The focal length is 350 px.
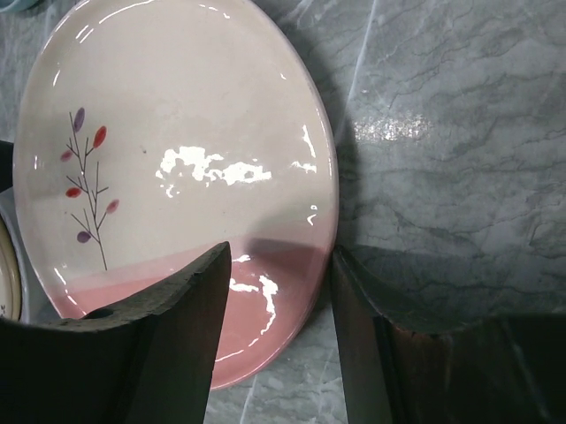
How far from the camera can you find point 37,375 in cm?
4.3

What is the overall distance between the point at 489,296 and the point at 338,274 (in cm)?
5.4

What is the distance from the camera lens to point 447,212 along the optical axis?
124mm

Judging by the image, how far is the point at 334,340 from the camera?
15.9 cm

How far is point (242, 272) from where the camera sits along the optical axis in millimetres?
165

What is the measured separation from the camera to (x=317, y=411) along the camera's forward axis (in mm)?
171

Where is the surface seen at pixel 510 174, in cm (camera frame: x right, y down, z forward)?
(7.2, -1.2, 11.2)

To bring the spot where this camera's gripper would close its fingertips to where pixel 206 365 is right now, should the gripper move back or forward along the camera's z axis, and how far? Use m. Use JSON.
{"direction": "back", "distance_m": 0.040}

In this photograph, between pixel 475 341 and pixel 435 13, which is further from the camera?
pixel 435 13

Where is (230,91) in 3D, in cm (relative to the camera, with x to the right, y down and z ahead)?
(-2.6, -5.3, 15.4)

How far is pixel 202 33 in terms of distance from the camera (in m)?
0.16

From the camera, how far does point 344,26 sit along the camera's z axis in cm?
13.5

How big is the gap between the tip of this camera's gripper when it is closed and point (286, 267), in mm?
9

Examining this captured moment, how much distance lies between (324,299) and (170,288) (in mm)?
83

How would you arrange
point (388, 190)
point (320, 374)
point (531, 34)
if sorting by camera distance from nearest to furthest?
point (531, 34) → point (388, 190) → point (320, 374)

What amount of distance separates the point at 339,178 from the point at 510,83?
0.220 ft

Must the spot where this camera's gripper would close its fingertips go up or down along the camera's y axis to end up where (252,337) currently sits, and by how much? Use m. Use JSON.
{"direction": "down", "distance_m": 0.044}

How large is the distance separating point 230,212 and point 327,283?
5.5 centimetres

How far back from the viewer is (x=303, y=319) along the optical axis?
155mm

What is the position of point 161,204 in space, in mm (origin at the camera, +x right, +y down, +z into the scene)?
(-67, -3, 182)

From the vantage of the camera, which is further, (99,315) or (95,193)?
(95,193)

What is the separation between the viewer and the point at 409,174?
0.425ft

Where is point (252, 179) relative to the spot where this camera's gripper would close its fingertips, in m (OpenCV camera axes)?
(-0.011, -0.032, 0.006)

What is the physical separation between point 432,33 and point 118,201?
0.17m

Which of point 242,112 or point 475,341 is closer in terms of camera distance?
point 475,341

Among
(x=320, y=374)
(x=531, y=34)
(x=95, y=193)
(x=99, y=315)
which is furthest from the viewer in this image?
(x=95, y=193)
